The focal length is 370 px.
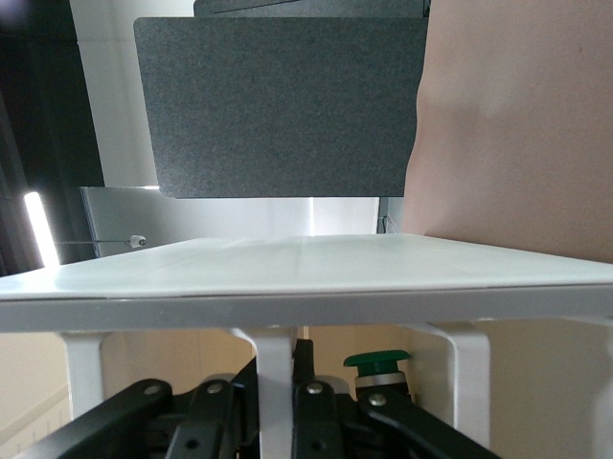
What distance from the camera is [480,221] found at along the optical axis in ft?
1.038

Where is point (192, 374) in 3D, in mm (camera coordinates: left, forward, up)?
(70, 221, -84)

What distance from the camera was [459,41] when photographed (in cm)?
36.2

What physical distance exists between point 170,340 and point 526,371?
19.7 centimetres

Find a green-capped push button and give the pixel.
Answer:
(375, 362)

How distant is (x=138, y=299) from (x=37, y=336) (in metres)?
0.103

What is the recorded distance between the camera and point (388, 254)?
218mm

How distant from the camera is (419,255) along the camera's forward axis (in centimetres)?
21.5

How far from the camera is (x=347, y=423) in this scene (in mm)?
108

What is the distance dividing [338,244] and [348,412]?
205 mm

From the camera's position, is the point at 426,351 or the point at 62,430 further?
the point at 426,351

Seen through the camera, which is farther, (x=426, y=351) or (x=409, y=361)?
(x=409, y=361)

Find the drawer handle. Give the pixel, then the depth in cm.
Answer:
[306,293], 12.1 cm

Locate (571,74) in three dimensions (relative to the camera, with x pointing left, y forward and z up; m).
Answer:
(-0.147, 0.207, 0.090)

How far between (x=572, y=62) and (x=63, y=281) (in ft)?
0.910

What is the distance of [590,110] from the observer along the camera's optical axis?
193 millimetres

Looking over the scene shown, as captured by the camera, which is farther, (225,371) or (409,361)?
(225,371)

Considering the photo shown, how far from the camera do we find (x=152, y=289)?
0.125 meters

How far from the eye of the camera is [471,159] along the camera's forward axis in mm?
333
